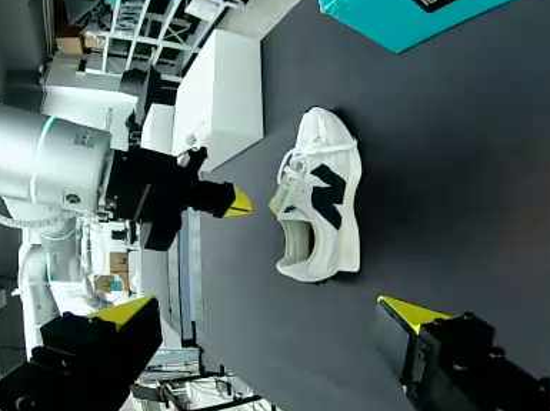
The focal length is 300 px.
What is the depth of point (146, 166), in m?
0.313
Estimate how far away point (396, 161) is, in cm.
40.2
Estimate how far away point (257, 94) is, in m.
0.745
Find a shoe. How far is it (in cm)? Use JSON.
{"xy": [312, 204], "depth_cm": 42.8}
